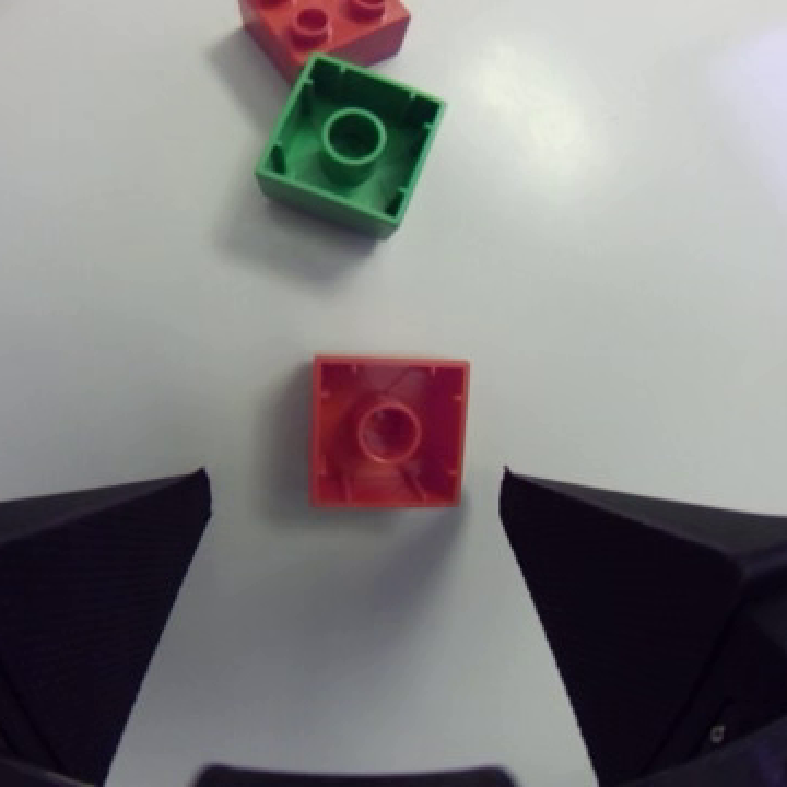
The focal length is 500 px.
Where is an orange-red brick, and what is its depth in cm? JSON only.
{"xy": [390, 429], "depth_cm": 10.5}
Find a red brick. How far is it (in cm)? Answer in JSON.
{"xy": [326, 22], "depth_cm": 9.4}
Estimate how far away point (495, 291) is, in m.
0.122
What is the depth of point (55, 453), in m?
0.116
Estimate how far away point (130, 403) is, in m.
0.116
